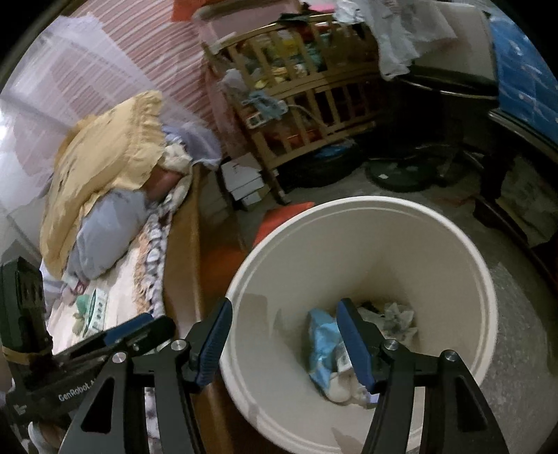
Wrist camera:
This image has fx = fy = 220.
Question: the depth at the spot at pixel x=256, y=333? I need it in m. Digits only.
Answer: 0.236

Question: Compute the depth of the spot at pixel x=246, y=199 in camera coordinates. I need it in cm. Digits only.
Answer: 106.4

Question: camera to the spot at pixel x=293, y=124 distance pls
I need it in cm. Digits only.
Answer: 82.5

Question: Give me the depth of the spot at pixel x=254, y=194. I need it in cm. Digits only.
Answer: 106.0

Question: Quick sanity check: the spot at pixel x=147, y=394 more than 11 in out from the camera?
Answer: No.

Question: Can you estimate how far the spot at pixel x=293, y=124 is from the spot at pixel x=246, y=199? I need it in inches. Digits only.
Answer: 17.5

